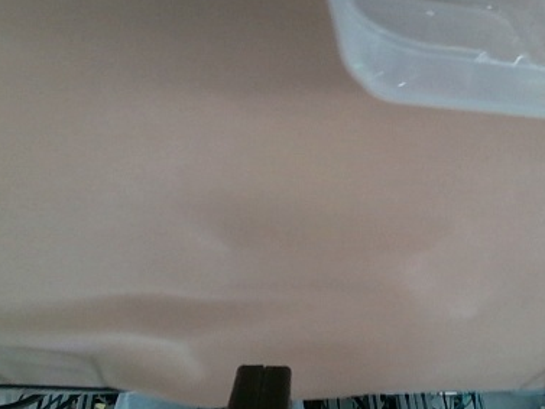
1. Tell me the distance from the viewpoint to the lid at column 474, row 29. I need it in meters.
about 0.241 meters
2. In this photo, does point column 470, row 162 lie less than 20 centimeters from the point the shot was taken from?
no
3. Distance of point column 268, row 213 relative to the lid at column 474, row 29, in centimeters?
about 22.5 centimeters
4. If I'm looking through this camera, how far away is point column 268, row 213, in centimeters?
about 42.9 centimeters
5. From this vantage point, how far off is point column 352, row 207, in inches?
about 16.9 inches
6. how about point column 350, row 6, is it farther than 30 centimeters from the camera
no
